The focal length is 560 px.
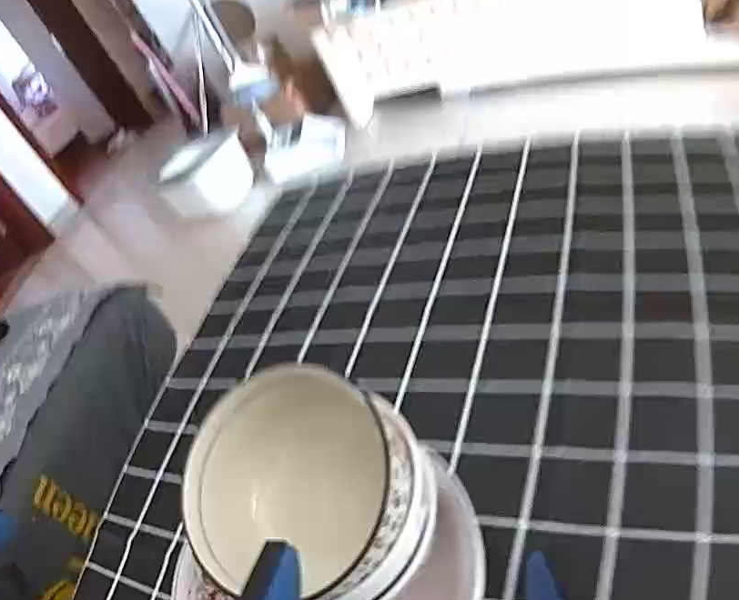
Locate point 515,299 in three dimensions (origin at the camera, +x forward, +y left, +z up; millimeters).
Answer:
(403, -107, 2)

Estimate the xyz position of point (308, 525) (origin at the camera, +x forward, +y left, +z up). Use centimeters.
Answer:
(22.6, 2.8, -9.6)

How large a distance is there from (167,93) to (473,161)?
1.942 metres

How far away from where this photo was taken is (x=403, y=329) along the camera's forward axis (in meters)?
0.427

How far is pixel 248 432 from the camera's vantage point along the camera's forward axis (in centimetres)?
24.5

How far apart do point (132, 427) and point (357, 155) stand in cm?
118.9

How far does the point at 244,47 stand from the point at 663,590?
2119 mm

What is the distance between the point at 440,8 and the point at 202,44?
3.596ft

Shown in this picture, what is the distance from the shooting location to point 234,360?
1.604 feet

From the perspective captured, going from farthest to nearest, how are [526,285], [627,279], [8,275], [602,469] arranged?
[8,275], [526,285], [627,279], [602,469]

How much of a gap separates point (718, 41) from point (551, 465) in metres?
1.601

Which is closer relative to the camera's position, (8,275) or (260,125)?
(260,125)

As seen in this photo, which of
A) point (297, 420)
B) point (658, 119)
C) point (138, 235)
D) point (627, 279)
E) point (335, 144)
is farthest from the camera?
point (138, 235)

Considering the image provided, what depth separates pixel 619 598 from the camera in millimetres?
227

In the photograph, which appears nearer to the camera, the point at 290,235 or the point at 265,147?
the point at 290,235

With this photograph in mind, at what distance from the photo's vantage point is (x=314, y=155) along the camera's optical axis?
5.688 feet

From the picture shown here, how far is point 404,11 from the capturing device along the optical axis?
1512mm

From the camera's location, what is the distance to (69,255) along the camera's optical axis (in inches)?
93.47

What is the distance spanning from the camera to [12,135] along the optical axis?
8.210 feet

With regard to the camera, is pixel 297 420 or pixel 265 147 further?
pixel 265 147

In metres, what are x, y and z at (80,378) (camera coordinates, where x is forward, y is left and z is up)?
(0.664, 0.385, -0.087)

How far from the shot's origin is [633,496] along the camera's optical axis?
263 millimetres

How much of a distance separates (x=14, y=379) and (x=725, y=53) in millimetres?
1876
